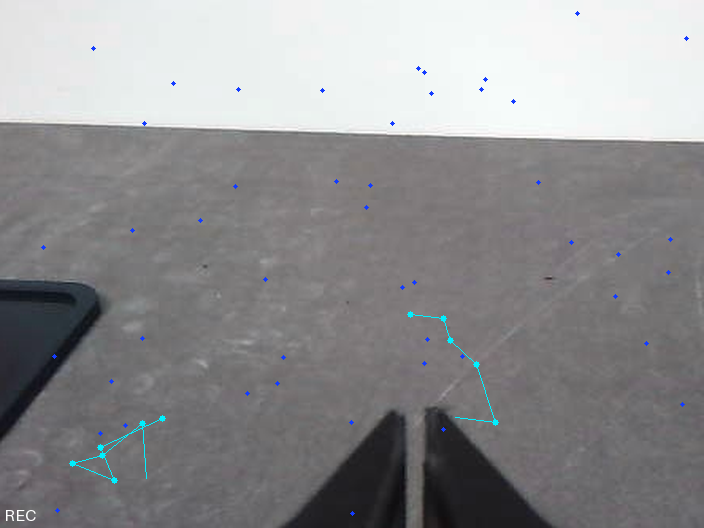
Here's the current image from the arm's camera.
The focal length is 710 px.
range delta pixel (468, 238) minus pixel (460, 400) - 16.0 centimeters.
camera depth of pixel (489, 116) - 70.3 centimeters.
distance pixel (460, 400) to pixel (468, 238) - 18.4 centimeters.
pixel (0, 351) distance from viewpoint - 39.4 centimeters.
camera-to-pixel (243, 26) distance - 69.3 centimeters.
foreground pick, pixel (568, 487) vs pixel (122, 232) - Pixel (568, 487).
